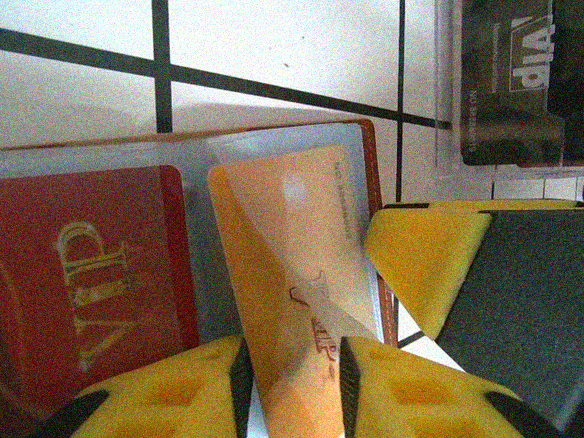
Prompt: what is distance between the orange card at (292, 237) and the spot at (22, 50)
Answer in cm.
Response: 7.0 cm

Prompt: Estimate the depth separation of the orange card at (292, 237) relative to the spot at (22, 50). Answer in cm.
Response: 2.7 cm

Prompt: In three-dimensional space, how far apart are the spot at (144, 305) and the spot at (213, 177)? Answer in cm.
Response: 3.0 cm

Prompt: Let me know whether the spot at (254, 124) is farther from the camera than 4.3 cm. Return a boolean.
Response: True

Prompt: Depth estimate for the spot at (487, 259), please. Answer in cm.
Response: 8.6 cm

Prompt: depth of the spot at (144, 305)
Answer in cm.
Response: 7.4 cm

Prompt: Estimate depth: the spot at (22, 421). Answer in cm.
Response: 6.3 cm

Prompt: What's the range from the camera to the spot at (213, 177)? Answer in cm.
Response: 7.9 cm

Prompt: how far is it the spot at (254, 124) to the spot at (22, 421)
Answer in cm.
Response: 8.4 cm

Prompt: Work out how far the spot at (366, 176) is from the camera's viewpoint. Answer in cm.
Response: 13.3 cm

